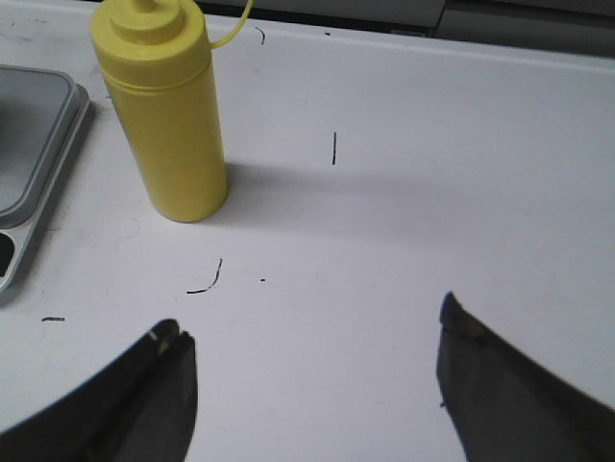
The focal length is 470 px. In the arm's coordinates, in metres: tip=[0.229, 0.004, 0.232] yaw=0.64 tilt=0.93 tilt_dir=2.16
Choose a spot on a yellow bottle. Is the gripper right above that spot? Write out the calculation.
Yellow bottle: pixel (152, 47)
Going straight down, the gripper lands at: (298, 460)
Offset right in the image ≈ -0.078 m
Offset up in the image ≈ 0.173 m
Image right, in the arm's axes = (cos(yaw), sin(yaw)) = (cos(0.64), sin(0.64)) = (0.802, 0.597)
Image up, in the arm's axes = (-sin(yaw), cos(yaw)) = (-0.597, 0.802)
Move = offset right × image right + offset up × image up = -0.078 × (0.802, 0.597) + 0.173 × (-0.597, 0.802) = (-0.166, 0.092) m
New position = tip + move = (0.229, 0.004) + (-0.166, 0.092) = (0.063, 0.096) m
Length of the move = √((-0.166)² + 0.092²) = 0.190 m
Lined up (within 0.02 m)? 0.190 ≥ 0.02, so no
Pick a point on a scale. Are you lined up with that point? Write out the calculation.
Scale: pixel (45, 115)
Going straight down, the gripper lands at: (298, 460)
Offset right in the image ≈ -0.200 m
Offset up in the image ≈ 0.242 m
Image right, in the arm's axes = (cos(yaw), sin(yaw)) = (cos(0.64), sin(0.64)) = (0.802, 0.597)
Image up, in the arm's axes = (-sin(yaw), cos(yaw)) = (-0.597, 0.802)
Move = offset right × image right + offset up × image up = -0.200 × (0.802, 0.597) + 0.242 × (-0.597, 0.802) = (-0.305, 0.075) m
New position = tip + move = (0.229, 0.004) + (-0.305, 0.075) = (-0.076, 0.079) m
Length of the move = √((-0.305)² + 0.075²) = 0.314 m
Lined up (within 0.02 m)? 0.314 ≥ 0.02, so no
